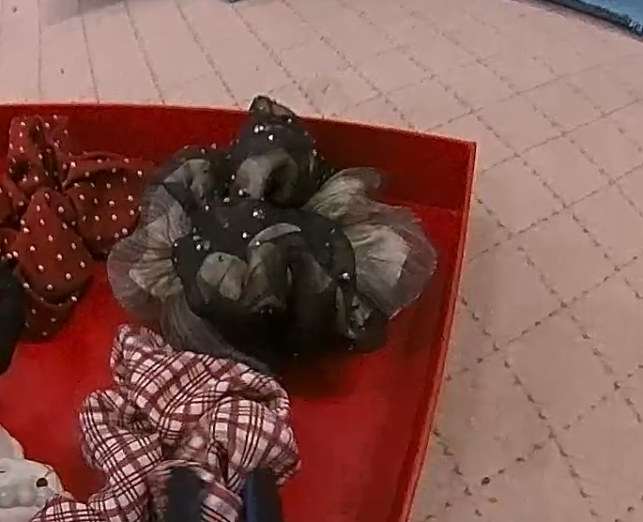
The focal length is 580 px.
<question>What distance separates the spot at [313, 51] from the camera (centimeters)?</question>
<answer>31.7</answer>
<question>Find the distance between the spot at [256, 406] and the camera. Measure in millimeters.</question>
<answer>139</answer>
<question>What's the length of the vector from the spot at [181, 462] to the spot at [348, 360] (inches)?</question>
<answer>2.8</answer>
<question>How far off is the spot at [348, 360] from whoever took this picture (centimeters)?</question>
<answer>18.2</answer>
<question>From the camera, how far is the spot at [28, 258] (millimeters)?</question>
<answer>181</answer>
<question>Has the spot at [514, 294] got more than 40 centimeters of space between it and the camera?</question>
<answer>No</answer>
